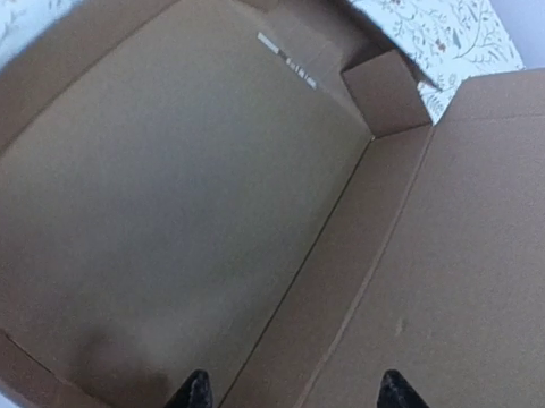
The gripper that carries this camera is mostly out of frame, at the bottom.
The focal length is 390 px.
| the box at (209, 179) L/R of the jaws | Left. |
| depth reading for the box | 22 centimeters. |
